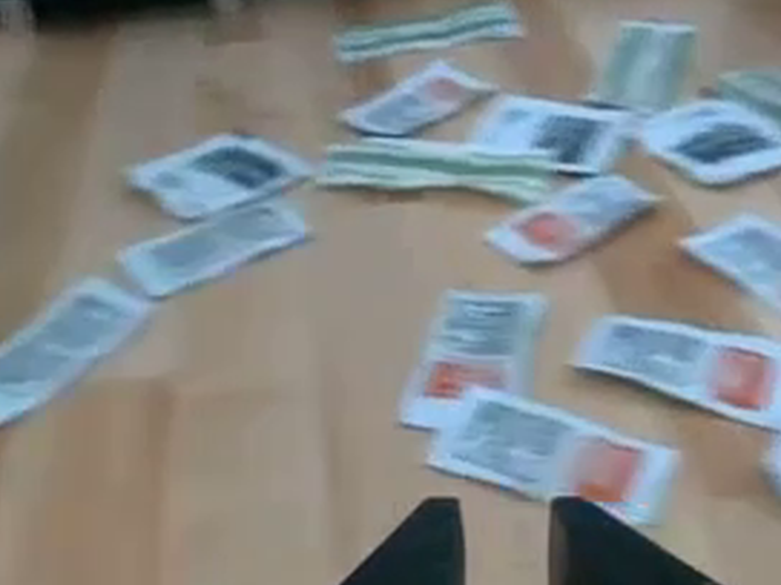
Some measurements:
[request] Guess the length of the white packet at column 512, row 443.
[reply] ~6.1 cm
